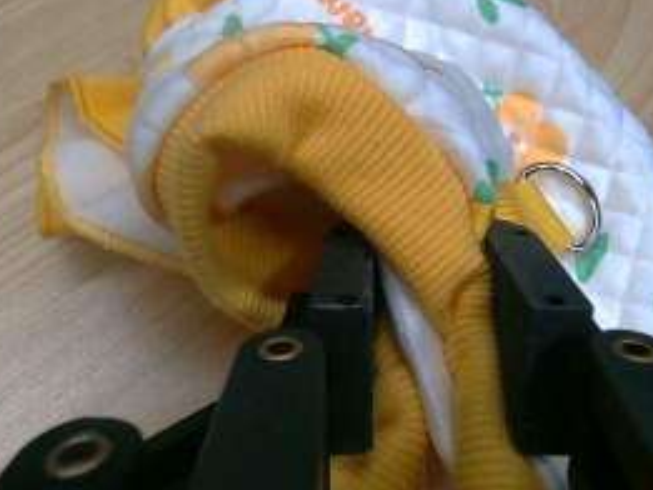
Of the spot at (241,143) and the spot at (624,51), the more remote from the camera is the spot at (624,51).
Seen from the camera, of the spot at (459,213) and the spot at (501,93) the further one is the spot at (501,93).
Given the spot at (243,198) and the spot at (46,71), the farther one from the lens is the spot at (46,71).
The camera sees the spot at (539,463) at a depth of 7.5 centimetres.
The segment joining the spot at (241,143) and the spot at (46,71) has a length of 13.6 centimetres.
